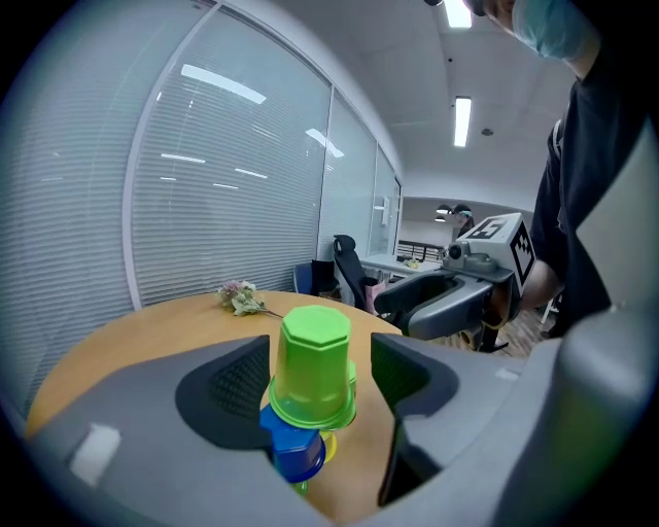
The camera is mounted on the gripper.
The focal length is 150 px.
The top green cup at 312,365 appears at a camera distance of 6.9 cm.
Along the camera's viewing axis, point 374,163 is 185.8 cm out.
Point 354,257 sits 143.1 cm from the camera.
